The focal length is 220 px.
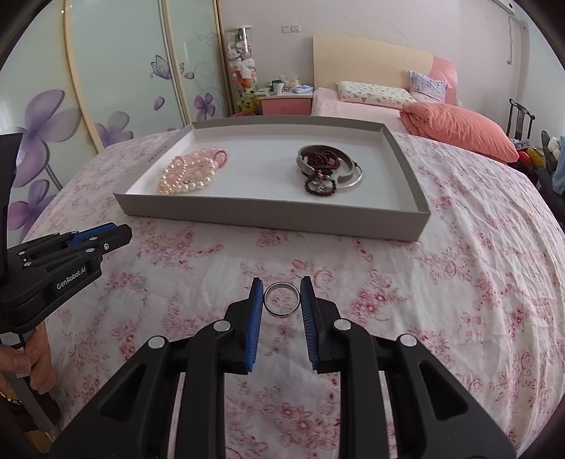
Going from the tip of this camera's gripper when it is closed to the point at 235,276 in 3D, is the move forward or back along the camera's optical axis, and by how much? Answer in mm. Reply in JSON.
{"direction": "forward", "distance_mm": 33}

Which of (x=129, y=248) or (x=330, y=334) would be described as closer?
(x=330, y=334)

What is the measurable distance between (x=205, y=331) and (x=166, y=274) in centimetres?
12.0

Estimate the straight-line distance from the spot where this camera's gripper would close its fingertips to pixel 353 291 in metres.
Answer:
0.054

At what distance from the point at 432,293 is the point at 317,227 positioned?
0.111 metres

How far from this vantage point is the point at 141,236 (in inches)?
7.85

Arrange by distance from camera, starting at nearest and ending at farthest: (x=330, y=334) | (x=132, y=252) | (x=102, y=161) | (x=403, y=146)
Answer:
1. (x=330, y=334)
2. (x=132, y=252)
3. (x=403, y=146)
4. (x=102, y=161)

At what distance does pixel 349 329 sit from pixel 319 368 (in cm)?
1.8

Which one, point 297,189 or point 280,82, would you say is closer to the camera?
point 297,189

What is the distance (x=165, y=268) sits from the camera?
17.0 centimetres

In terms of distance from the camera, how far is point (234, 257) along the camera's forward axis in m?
0.175

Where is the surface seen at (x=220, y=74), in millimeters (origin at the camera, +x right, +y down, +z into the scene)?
(-610, -1530, 1691)

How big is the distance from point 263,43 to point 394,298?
2.342m

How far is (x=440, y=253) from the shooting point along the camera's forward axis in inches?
6.28

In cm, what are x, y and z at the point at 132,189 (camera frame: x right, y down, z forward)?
(-19.5, -5.2, 23.3)

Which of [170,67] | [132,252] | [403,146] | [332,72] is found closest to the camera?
[132,252]

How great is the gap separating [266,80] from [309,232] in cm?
224.9

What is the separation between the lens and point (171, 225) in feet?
0.680

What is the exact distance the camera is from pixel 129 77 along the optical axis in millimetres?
762

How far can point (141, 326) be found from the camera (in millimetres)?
133

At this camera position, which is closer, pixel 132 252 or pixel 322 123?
pixel 132 252

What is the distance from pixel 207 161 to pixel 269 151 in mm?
88

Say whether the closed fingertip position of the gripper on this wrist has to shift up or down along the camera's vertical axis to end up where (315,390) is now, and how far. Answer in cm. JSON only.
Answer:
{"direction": "down", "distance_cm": 5.9}

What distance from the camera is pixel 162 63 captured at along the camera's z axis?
96.9 centimetres

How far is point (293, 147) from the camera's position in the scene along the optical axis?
0.294 m

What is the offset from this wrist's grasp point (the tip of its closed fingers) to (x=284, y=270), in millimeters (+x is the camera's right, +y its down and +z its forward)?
(1, -5, 35)

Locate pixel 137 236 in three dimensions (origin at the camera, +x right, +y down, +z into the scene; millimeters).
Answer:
(-158, 7, 201)
